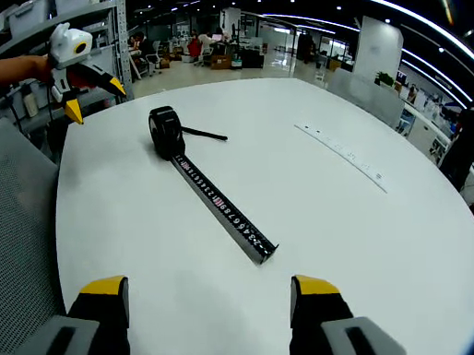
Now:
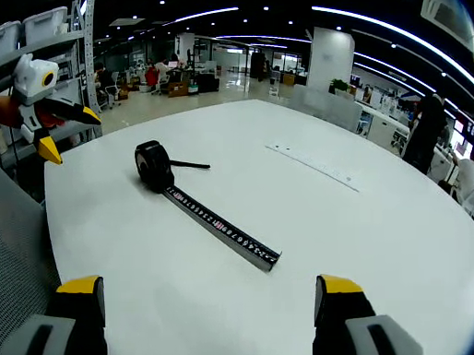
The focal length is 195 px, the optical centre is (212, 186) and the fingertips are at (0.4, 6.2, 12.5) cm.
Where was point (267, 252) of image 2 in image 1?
[262, 241]
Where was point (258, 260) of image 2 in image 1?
[250, 249]
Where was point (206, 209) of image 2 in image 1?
[209, 183]
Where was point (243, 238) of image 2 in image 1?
[241, 220]
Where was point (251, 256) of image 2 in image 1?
[244, 243]
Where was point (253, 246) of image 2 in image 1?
[249, 231]
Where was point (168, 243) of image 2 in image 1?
[162, 213]
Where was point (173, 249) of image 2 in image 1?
[166, 220]
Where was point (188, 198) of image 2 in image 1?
[194, 169]
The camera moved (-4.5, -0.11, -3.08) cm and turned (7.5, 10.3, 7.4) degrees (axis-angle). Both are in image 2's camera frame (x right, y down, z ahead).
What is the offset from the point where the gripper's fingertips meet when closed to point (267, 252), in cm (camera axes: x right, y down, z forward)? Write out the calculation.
In image 1: (262, 241)
Lens distortion: small
Corrected for the turn = (262, 241) rotated by (-7.5, -10.3, -7.4) degrees = (236, 263)
Parallax in x = 236 - 267 = -31 px
Pixels from centre = 236 - 212 = 24 px
Depth = (focal length × move right - pixels from centre × move ahead) / parallax = (195 × (-4.5) - 24 × (-3.08)) / (-31) = (-877.5 - (-73.92)) / (-31) = -803.58 / (-31) = 25.9 cm
Right of the camera ≈ 7.7 cm
Down from the camera ≈ 9.3 cm
Offset = (right, down, depth) - fingertips = (7.7, 9.3, 25.9) - (0.4, 6.2, 12.5) = (7.3, 3.1, 13.4) cm
Between the fingers? no
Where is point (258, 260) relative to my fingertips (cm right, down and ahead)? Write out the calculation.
In image 1: (250, 249)
Lens distortion: small
Corrected for the turn = (250, 249) rotated by (-7.5, -10.3, -7.4) degrees = (225, 273)
Parallax in x = 225 - 258 = -33 px
Pixels from centre = 225 - 212 = 13 px
Depth = (focal length × move right - pixels from centre × move ahead) / parallax = (195 × (-4.5) - 13 × (-3.08)) / (-33) = (-877.5 - (-40.04)) / (-33) = -837.46 / (-33) = 25.4 cm
Right of the camera ≈ 6.4 cm
Down from the camera ≈ 10.3 cm
Offset = (right, down, depth) - fingertips = (6.4, 10.3, 25.4) - (0.4, 6.2, 12.5) = (6.0, 4.1, 12.9) cm
Between the fingers? no
